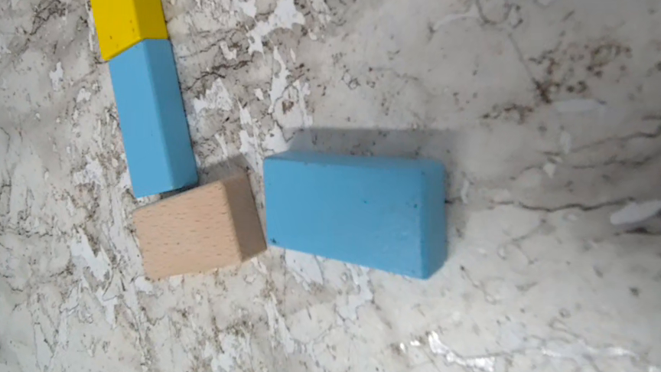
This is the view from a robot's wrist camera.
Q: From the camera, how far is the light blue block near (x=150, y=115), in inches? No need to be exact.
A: 8 in.
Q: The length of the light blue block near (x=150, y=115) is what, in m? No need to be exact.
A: 0.06 m.
